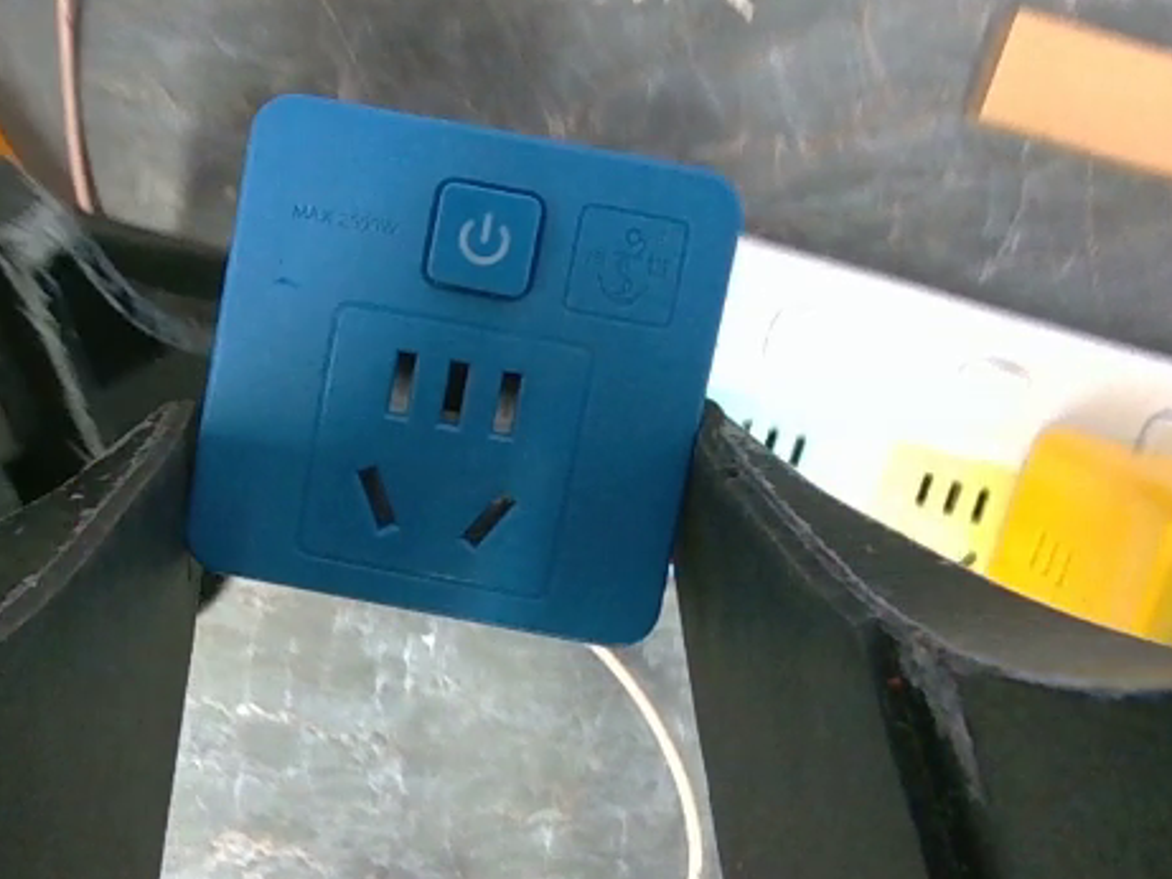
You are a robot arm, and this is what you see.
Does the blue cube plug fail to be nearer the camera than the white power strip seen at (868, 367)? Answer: No.
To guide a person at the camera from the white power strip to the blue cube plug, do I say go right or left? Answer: Left.
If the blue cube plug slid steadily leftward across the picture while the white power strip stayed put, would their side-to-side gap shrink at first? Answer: No.
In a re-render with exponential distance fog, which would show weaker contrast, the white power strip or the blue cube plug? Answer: The white power strip.
